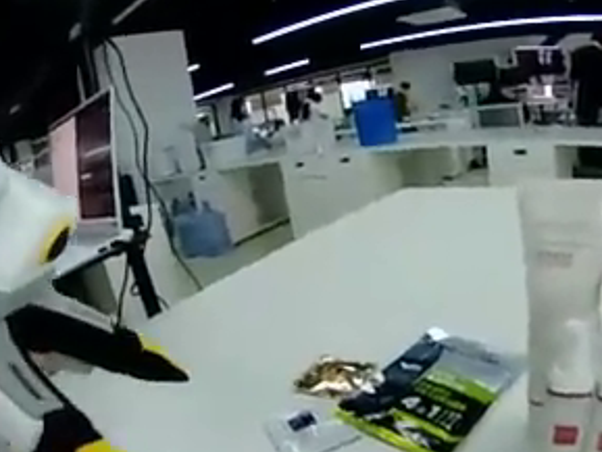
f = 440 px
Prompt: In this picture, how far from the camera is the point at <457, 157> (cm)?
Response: 436.4 centimetres.

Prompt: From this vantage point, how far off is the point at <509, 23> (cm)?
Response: 485.9 centimetres.

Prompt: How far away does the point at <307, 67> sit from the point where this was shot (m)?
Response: 5.843 metres.

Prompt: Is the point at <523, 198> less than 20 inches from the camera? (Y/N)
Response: Y.

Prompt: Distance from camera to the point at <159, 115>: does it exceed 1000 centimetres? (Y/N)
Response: N.

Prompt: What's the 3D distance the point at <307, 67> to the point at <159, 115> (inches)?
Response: 90.0 inches.

